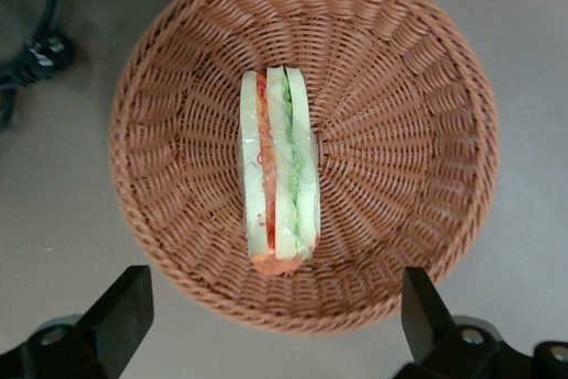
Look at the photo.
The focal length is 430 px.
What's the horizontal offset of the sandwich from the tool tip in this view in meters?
0.010 m left
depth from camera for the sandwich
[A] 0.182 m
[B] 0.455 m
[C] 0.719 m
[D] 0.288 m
[D] 0.288 m
